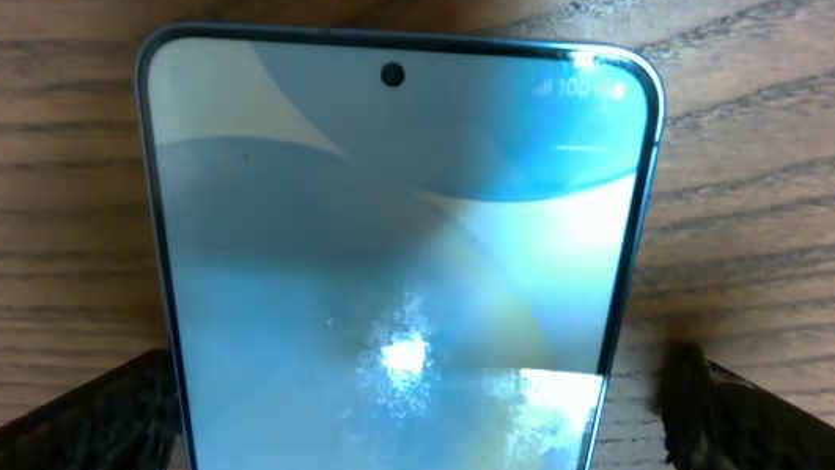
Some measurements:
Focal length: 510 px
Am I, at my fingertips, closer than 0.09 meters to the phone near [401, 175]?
Yes.
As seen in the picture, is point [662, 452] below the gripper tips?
Yes.
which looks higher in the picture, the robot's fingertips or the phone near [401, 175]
The phone near [401, 175].
